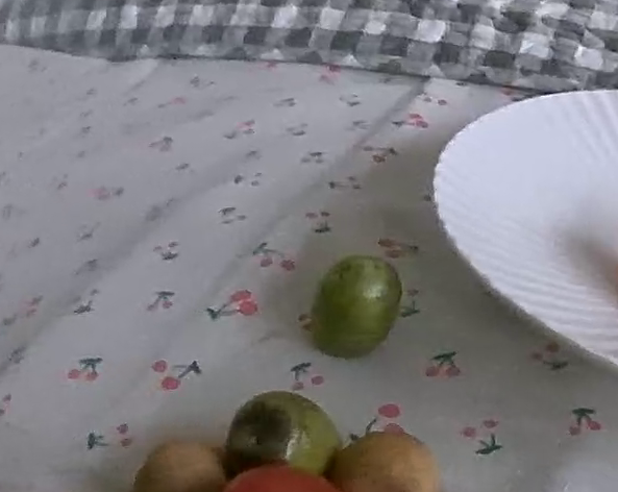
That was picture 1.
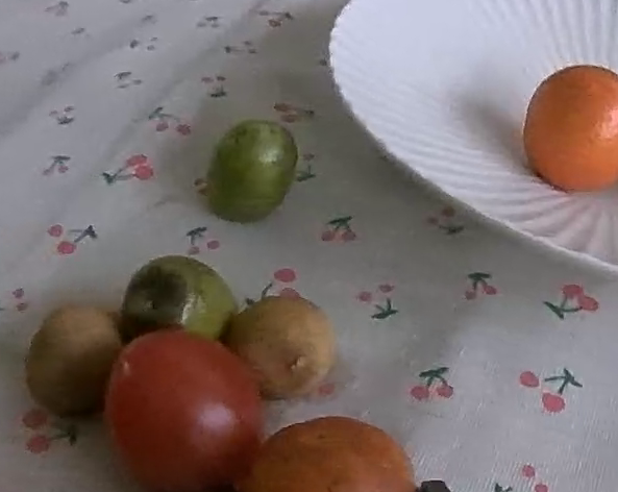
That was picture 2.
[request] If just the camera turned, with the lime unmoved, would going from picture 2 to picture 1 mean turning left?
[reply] yes
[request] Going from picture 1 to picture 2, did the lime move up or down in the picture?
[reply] up
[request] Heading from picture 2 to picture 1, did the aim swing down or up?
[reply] up
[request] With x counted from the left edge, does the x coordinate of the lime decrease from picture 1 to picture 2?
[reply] yes
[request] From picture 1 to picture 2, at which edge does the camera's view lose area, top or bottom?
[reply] top
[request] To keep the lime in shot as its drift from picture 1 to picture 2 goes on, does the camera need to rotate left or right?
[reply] left
